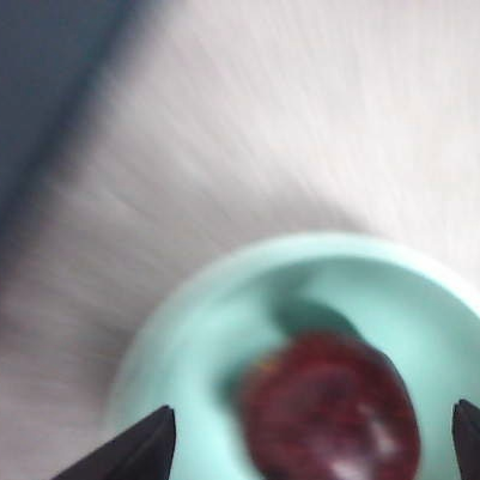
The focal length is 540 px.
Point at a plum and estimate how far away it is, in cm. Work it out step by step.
Pixel: (330, 432)
Endpoints: (261, 473), (406, 392)
Size in the image = sqrt((406 - 261)^2 + (473 - 392)^2) = 166 px
Physical size ≈ 4.8 cm
Distance = focal length * physical size / size in the image = 540 * 4.8 / 166 = 15.6 cm
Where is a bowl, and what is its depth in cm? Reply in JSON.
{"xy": [469, 324], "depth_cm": 15.9}
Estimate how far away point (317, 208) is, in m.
0.205
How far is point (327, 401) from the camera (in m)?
0.149
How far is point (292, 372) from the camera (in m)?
0.156
